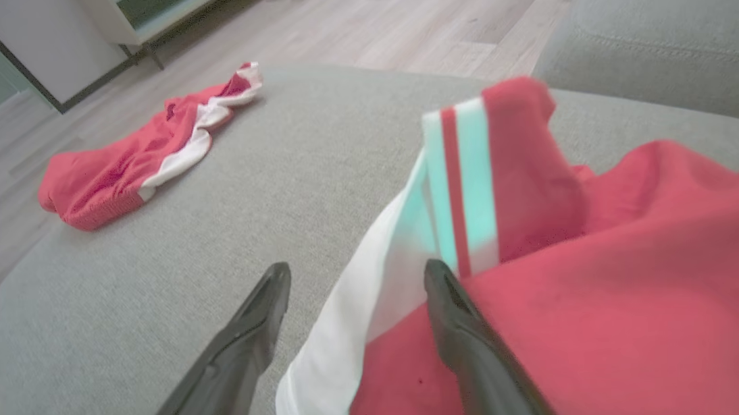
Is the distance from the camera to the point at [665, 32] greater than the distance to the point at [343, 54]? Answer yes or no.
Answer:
No.
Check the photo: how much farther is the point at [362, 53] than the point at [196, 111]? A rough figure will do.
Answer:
In this image, the point at [362, 53] is behind the point at [196, 111] by roughly 3 ft.
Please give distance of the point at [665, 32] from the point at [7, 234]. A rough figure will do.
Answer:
A straight line from the point at [665, 32] to the point at [7, 234] would be 6 ft long.
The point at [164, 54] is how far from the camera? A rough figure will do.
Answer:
The estimated depth of the point at [164, 54] from the camera is 6 ft.
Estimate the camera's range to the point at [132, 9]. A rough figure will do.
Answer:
From the lens, the point at [132, 9] is about 5 ft away.
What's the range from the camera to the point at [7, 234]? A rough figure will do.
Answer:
The range from the camera to the point at [7, 234] is 4 ft.
